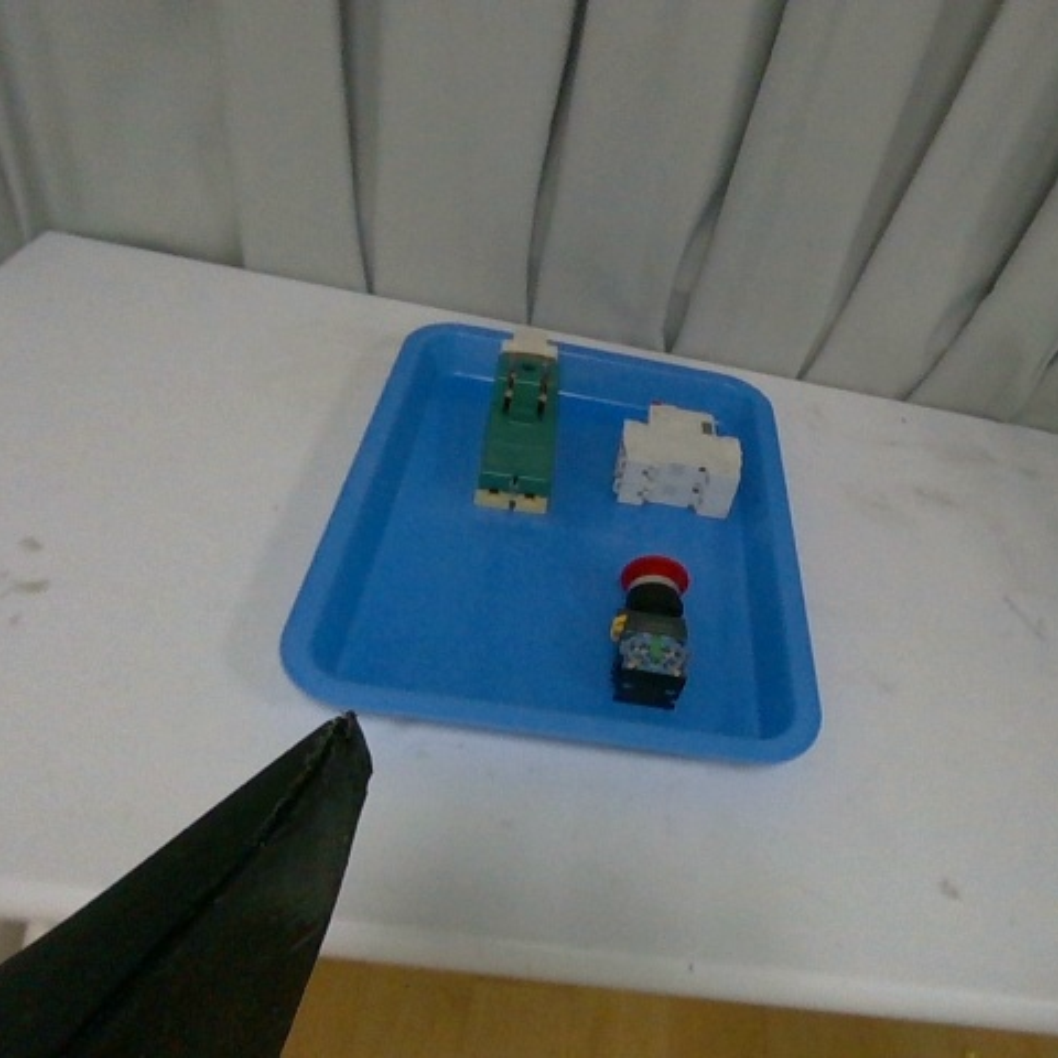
Side to side, the width of the green-topped cream block is about 4 cm.
Side to side, the width of the white blocky component is about 8 cm.
Comparing the white blocky component and the blue tray, the more distant object is the white blocky component.
A string stretched from the white blocky component seen at (x=679, y=459) to the green-topped cream block seen at (x=516, y=417) would measure 11 cm.
In this image, the depth of the button is roughly 45 cm.
